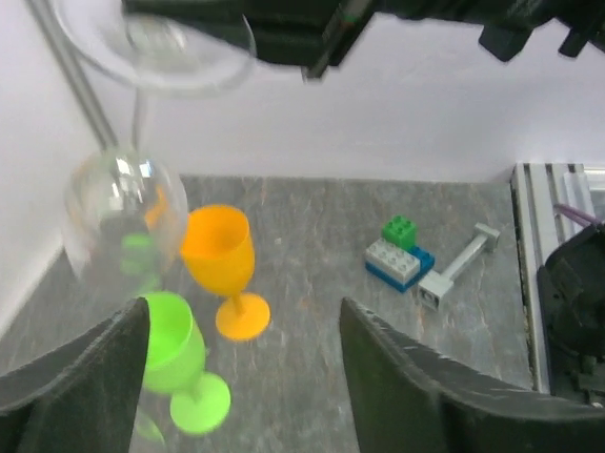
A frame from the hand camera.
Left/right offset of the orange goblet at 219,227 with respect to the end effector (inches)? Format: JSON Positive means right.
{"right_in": -1.4}
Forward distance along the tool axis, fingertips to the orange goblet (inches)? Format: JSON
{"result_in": 11.0}
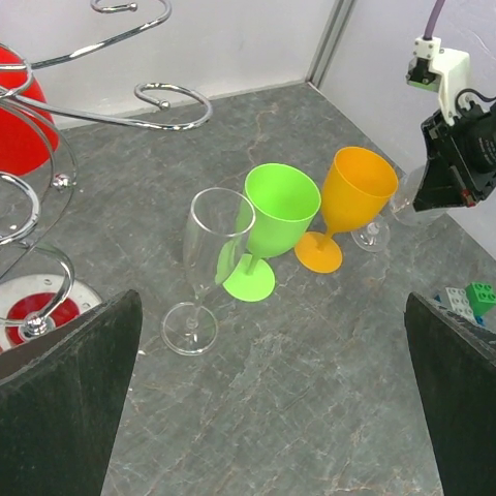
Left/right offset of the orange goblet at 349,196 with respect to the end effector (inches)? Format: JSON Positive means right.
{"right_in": 3.3}
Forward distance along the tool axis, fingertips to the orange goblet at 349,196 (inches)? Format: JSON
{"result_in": 11.9}
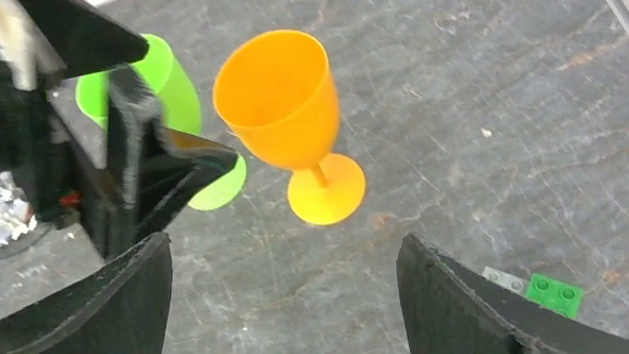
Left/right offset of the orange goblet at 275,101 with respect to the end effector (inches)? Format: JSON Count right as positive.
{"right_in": -0.4}
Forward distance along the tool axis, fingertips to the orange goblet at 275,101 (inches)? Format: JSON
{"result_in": 8.7}
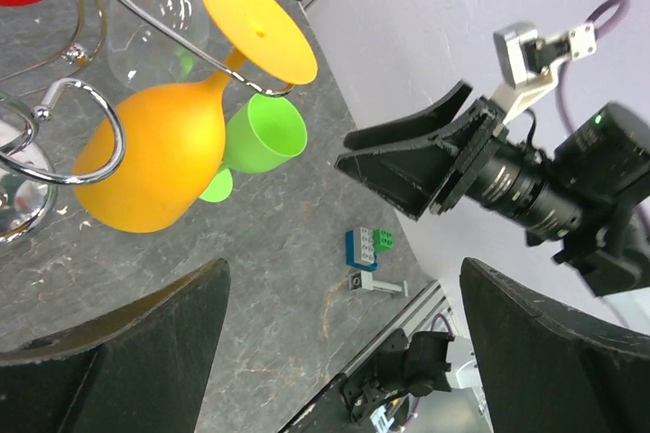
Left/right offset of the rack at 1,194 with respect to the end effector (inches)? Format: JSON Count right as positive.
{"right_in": -12.7}
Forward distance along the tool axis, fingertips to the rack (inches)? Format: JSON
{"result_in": 6.5}
